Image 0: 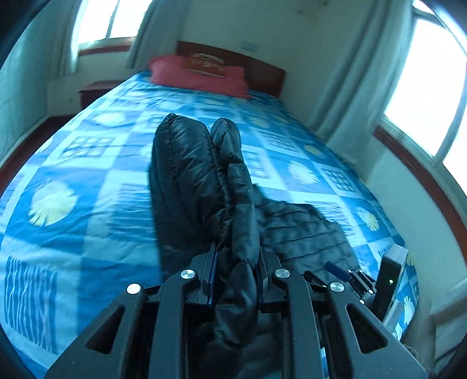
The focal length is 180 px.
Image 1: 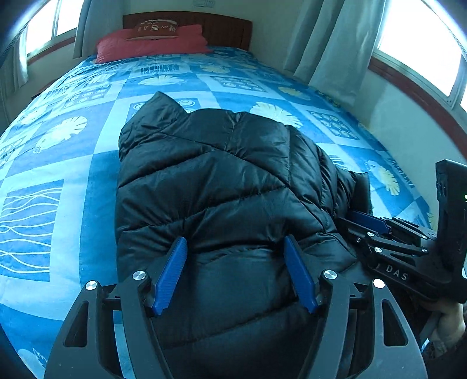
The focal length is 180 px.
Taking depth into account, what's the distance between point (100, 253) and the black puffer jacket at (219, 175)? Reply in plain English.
The segment joining point (100, 253) and the black puffer jacket at (219, 175) has a length of 5.5 inches.
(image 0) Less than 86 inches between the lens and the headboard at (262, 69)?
Yes.
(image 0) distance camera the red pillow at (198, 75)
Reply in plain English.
In camera coordinates, the red pillow at (198, 75) has a depth of 42.2 inches.
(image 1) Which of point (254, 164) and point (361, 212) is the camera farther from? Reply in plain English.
Out of point (254, 164) and point (361, 212), the one further from the camera is point (361, 212).
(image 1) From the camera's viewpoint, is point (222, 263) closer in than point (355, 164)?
Yes.
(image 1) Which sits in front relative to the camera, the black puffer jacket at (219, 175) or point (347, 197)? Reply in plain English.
The nearer to the camera, of the black puffer jacket at (219, 175) and point (347, 197), is the black puffer jacket at (219, 175).
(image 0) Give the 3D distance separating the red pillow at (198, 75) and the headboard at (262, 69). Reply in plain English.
From the red pillow at (198, 75) to the headboard at (262, 69) it is 28.7 inches.
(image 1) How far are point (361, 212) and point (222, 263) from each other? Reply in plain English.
The estimated distance from point (222, 263) to point (361, 212) is 7.3 inches.
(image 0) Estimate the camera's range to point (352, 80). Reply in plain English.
The image puts point (352, 80) at a depth of 26.2 inches.
